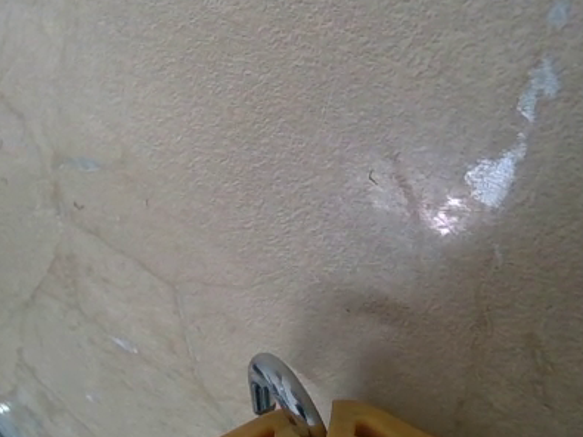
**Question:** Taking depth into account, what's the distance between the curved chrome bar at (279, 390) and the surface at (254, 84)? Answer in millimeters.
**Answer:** 48 millimeters

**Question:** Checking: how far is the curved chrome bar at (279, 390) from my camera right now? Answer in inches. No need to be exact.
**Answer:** 4 inches

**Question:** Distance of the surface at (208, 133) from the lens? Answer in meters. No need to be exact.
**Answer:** 0.10 meters

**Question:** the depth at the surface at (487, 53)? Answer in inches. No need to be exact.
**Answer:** 3 inches

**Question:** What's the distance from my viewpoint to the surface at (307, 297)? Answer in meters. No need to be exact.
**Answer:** 0.10 meters

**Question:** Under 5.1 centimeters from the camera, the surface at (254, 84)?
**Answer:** no

